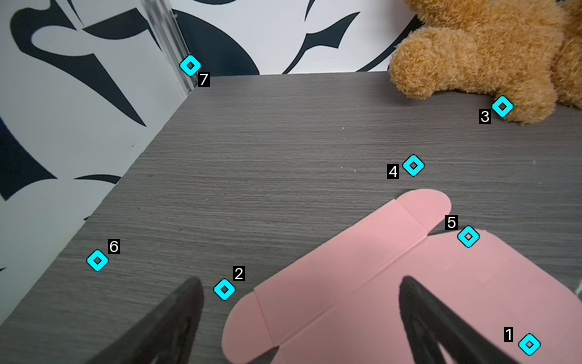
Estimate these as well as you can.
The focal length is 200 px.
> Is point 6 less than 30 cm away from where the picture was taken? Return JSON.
{"value": true}
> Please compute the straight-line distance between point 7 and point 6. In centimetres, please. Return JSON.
{"value_cm": 38.4}
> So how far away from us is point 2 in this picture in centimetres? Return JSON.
{"value_cm": 16.3}
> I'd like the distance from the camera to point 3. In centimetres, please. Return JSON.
{"value_cm": 25.3}
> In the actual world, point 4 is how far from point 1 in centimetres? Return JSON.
{"value_cm": 14.8}
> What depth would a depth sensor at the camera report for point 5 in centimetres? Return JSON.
{"value_cm": 16.7}
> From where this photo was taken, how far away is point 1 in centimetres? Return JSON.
{"value_cm": 12.7}
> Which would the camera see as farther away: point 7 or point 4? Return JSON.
{"value": "point 7"}
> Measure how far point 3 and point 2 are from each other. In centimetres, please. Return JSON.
{"value_cm": 36.5}
